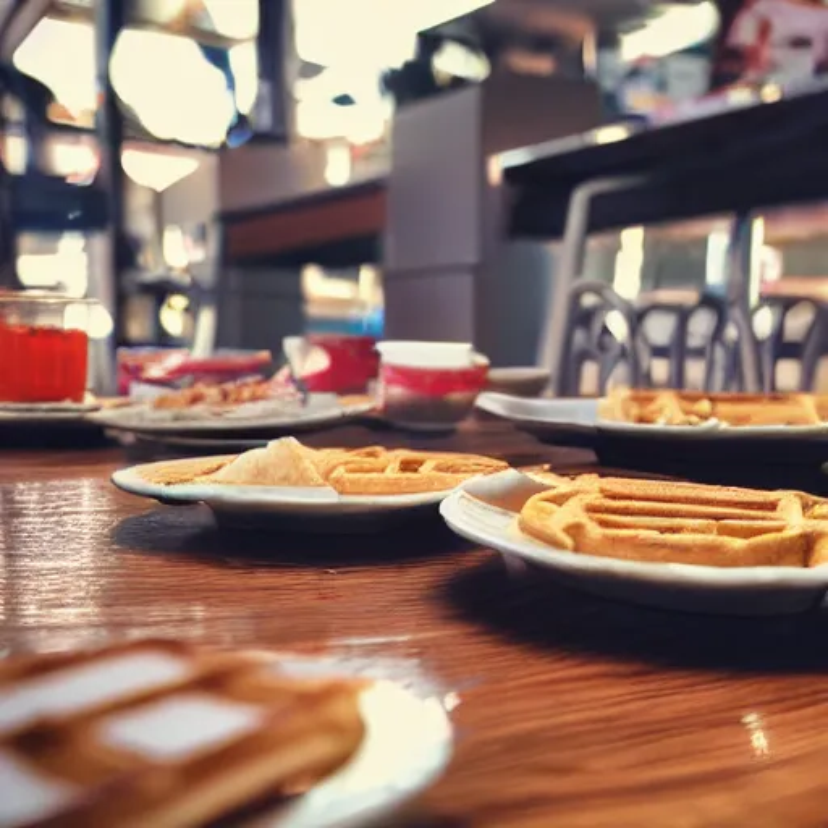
Q: The waffle seen at 332,469 or the white bowl seen at 518,380: which one is nearer the camera?
A: The waffle
Q: Of the red and white cup seen at 429,384 and the white plate seen at 270,497, which sits deeper in the scene?
A: The red and white cup
Q: Along the viewing direction, how far away is the spot at pixel 747,152 (millimetres)?
A: 1993 mm
Q: What distance separates the spot at pixel 311,710 from the camera (millimetres)?
A: 597 mm
